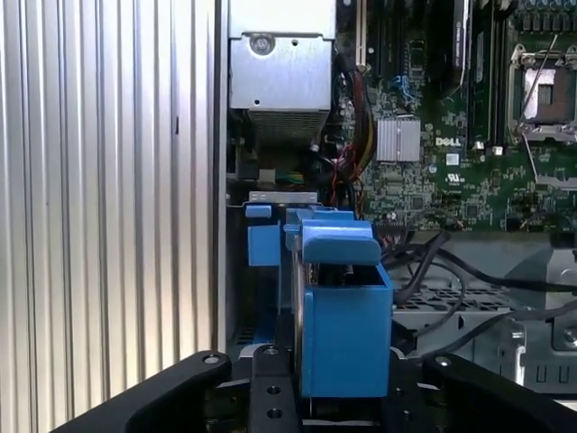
Prompt: Find the real distance, not the image one, between pixel [385, 162] and the blue carrier at [344, 310]. (Unit: centimeters) Round it. Just the number.
Response: 30

Prompt: The blue carrier at [344, 310] is how far from the camera in centimeters? Round it. Just the number.
Response: 9

Prompt: From this vantage point, how far off is pixel [385, 162] in centimeters? Round it. Just the number.
Response: 36

Prompt: Say the depth of pixel [270, 415]. (Unit: centimeters) Round it. Just the number.
Response: 8

